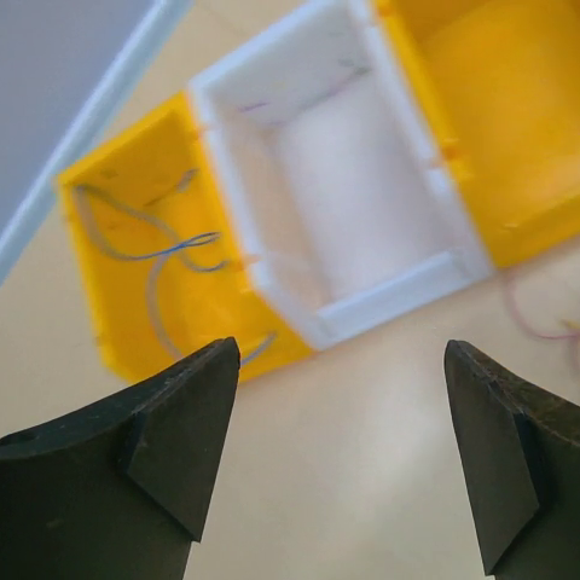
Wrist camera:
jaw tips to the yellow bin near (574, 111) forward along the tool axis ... 184 mm
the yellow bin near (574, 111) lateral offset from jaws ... right: 137 mm
